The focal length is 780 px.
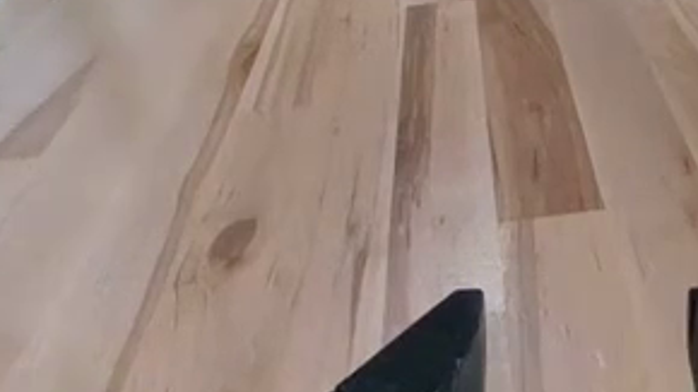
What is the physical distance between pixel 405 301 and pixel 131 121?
0.729 feet

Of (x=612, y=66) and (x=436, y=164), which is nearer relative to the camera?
(x=436, y=164)

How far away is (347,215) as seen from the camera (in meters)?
0.344

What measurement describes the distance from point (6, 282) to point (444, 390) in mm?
319

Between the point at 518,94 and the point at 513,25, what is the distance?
3.27 inches

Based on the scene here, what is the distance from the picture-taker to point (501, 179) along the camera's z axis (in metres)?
0.338

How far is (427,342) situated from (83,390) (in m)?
0.236

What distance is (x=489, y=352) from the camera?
10.36 inches

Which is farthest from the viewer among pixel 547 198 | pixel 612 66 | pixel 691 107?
pixel 612 66

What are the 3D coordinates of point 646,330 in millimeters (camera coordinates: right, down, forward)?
(101, 46, 253)

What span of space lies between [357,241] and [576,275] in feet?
0.302

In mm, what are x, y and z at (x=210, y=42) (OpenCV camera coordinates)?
(-83, -97, 519)

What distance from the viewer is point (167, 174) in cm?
40.0

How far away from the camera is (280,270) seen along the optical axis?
324 millimetres

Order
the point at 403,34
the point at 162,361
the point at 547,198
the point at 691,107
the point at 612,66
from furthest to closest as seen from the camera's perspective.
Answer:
the point at 403,34
the point at 612,66
the point at 691,107
the point at 547,198
the point at 162,361

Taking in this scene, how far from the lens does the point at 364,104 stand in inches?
16.39

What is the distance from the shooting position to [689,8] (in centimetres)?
43.3

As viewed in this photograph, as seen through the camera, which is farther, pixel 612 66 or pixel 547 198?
pixel 612 66

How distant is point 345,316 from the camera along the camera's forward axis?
29.4cm

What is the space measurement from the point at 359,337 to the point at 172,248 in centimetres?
10.5

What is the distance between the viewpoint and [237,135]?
417mm

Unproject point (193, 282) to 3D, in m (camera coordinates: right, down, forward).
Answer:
(-0.058, 0.034, 0.330)
